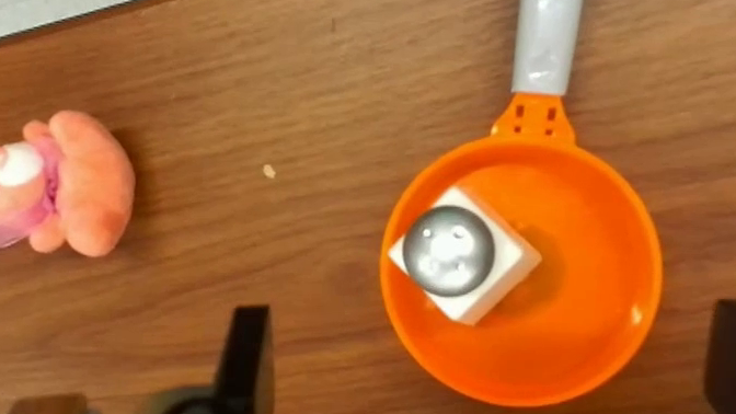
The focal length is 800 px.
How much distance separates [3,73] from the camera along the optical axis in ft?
1.069

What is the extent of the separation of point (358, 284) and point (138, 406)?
10.7 centimetres

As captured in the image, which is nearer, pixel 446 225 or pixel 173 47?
pixel 446 225

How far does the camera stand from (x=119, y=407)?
327mm

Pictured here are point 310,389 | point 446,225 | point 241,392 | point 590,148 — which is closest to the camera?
point 241,392

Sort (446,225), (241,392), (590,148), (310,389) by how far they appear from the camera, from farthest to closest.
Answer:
1. (310,389)
2. (590,148)
3. (446,225)
4. (241,392)

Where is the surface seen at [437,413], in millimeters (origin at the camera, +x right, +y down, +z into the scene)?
(26, 79, 303)

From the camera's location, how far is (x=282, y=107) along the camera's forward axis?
306 mm

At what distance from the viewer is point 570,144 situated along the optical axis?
26.1 cm

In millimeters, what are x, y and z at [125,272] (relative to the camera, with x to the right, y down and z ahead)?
(-98, 27, 322)

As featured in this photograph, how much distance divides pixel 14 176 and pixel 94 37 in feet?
0.212

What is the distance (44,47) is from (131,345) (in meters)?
0.125

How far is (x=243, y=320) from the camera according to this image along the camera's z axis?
14.5cm

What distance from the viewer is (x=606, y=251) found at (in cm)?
27.6

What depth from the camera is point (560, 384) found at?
26.9cm

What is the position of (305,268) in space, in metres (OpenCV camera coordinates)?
(-0.024, 0.024, 0.308)

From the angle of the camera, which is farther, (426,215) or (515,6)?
(515,6)

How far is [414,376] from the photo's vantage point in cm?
30.3

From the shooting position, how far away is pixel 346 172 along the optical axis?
0.993ft

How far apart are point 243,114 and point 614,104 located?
0.136 m

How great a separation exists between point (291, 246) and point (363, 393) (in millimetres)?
63

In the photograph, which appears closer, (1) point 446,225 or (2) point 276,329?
(1) point 446,225

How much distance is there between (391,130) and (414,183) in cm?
3.4
